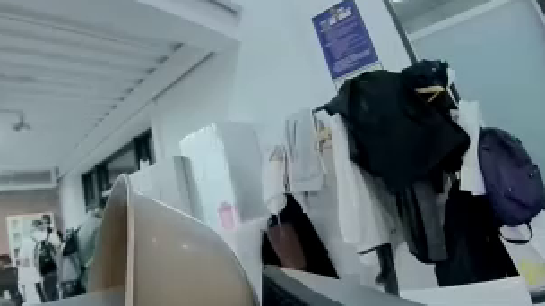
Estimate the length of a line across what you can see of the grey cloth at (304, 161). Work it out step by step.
Actual size ≈ 42.9 cm
Edges: (302, 110), (306, 192)
Apparent size = √((306 - 302)² + (192 - 110)²) = 82 px
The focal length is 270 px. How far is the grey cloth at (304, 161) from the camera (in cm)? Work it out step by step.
Distance from the camera = focal length · actual size / apparent size = 270 · 42.9 / 82 = 141.3 cm
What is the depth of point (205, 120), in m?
2.267
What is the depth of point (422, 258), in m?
0.904
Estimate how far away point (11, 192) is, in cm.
425.3
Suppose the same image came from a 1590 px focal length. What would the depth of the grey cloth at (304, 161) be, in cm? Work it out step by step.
Distance from the camera = focal length · actual size / apparent size = 1590 · 42.9 / 82 = 831.8 cm
